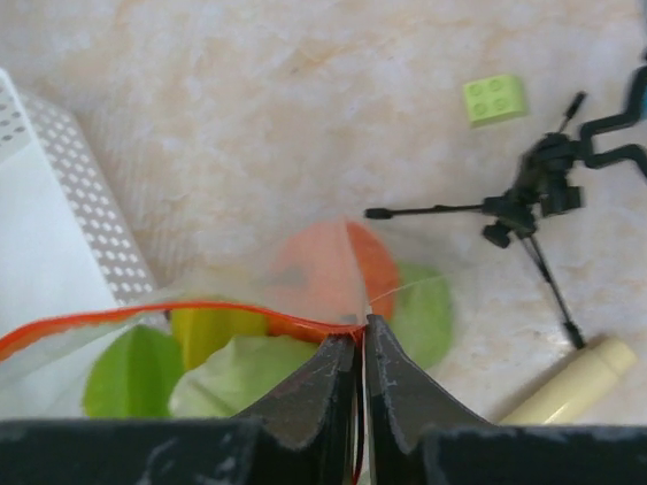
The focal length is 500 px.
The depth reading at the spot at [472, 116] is 38.9 cm.
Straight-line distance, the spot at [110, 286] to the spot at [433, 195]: 26.3 cm.
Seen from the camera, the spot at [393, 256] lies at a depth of 41.3 cm.
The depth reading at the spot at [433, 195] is 40.9 cm.
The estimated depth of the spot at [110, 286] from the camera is 39.2 cm.
